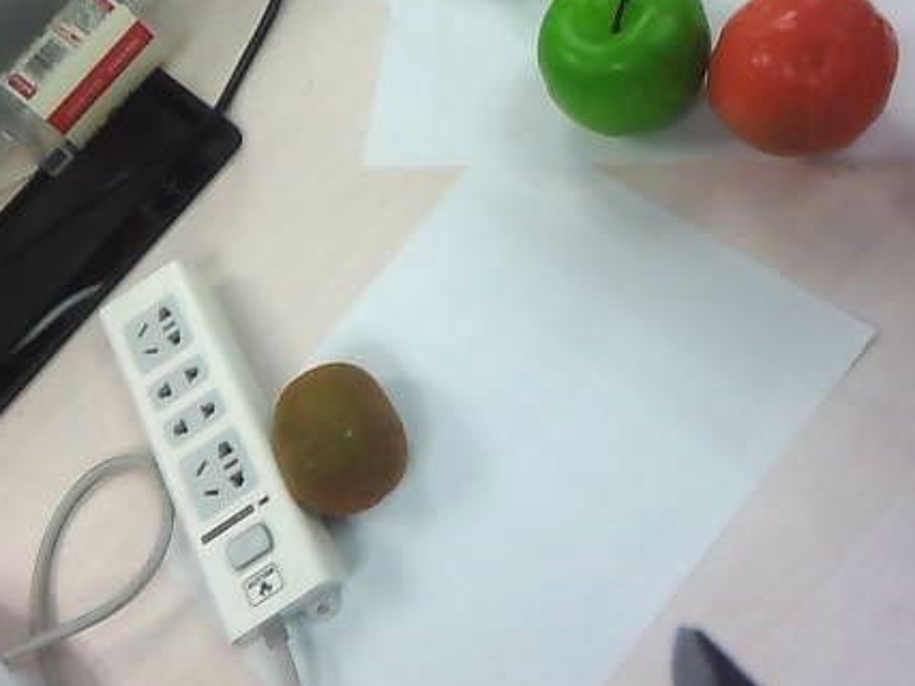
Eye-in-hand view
The real width of the power strip is roughly 57 mm.
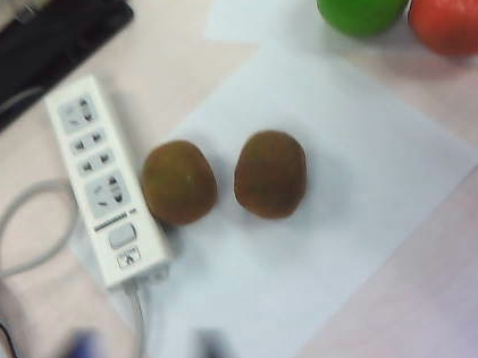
The real width of the brown kiwi near [270, 175] is roughly 56 mm.
